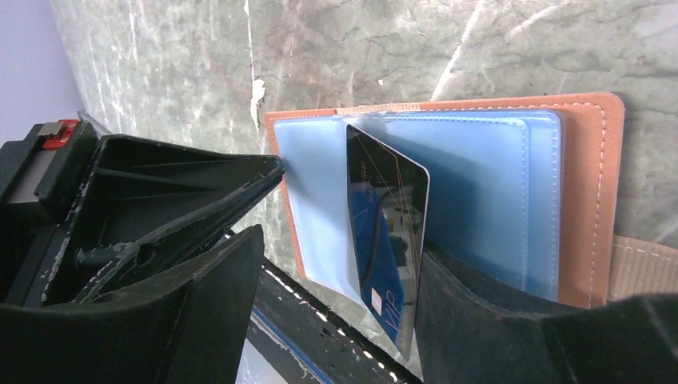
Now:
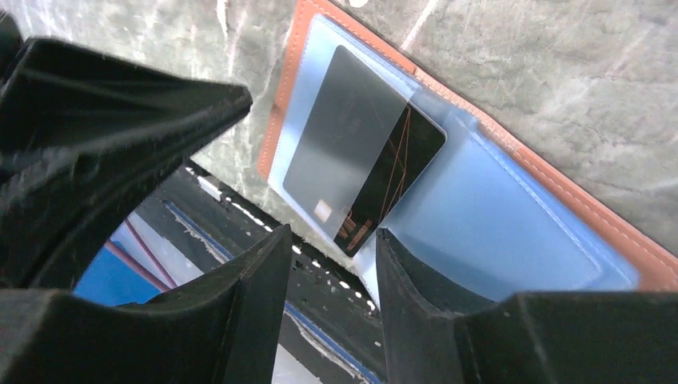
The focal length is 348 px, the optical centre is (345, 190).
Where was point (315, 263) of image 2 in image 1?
[340, 331]
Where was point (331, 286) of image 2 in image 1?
[356, 355]
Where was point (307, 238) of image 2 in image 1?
[332, 307]
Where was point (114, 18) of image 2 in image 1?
[169, 109]
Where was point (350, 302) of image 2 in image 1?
[374, 372]
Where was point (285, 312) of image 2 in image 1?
[314, 376]
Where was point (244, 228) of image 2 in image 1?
[276, 293]
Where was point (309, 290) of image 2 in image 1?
[335, 357]
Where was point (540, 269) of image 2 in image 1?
hidden
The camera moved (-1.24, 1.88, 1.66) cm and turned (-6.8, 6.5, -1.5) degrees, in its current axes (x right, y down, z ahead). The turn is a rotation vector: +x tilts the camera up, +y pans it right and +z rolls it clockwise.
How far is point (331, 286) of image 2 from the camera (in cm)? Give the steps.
Same point in image 1: (356, 355)
Lens distortion: small
Without the rotation = (356, 355) rotated by (6.8, -6.5, 1.5) degrees = (313, 307)
Disparity in y = 307 - 286 = 21 px
Pixels from centre = 307 - 190 = 117 px
Depth = (focal length * move down - pixels from centre * move ahead) / disparity = (348 * 1.88 - 117 * 1.66) / 21 = (654.24 - 194.22) / 21 = 460.02 / 21 = 21.9 cm
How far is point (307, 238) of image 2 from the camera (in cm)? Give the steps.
Same point in image 1: (332, 307)
Lens distortion: small
Without the rotation = (332, 307) rotated by (6.8, -6.5, 1.5) degrees = (291, 263)
Disparity in y = 263 - 238 = 25 px
Pixels from centre = 263 - 190 = 73 px
Depth = (focal length * move down - pixels from centre * move ahead) / disparity = (348 * 1.88 - 73 * 1.66) / 25 = (654.24 - 121.18) / 25 = 533.06 / 25 = 21.3 cm
